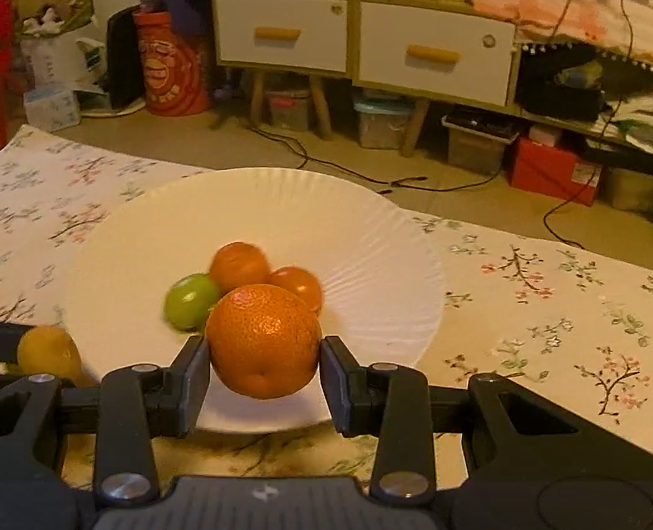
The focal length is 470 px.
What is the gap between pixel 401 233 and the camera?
28.6 cm

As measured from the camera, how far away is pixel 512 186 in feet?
3.539

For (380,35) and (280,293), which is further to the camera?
(380,35)

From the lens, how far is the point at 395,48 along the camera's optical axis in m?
0.992

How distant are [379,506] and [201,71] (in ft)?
4.778

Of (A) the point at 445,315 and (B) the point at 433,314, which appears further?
(A) the point at 445,315

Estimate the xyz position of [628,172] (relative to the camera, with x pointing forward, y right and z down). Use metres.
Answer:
(0.954, 0.740, -0.207)

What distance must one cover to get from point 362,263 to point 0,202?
345 millimetres

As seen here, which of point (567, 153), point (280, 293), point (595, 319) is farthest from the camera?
point (567, 153)

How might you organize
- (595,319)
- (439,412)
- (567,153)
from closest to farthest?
1. (439,412)
2. (595,319)
3. (567,153)

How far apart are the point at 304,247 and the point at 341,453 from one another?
0.142 meters

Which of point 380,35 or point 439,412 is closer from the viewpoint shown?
point 439,412

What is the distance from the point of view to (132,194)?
0.377 metres

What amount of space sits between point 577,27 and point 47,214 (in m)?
1.023

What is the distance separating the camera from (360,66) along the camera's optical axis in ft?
3.443

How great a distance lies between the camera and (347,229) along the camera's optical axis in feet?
0.996

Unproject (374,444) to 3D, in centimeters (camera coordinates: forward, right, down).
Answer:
(21.2, 2.4, 8.5)

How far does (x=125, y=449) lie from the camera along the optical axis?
6.1cm

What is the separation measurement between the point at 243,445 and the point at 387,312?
0.101 meters

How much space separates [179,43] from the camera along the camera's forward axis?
1230 mm

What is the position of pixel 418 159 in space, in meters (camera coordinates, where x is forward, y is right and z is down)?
(1.166, 0.239, -0.264)

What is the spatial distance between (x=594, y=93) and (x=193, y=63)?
1.104 m

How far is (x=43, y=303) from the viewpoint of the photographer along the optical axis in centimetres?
27.1
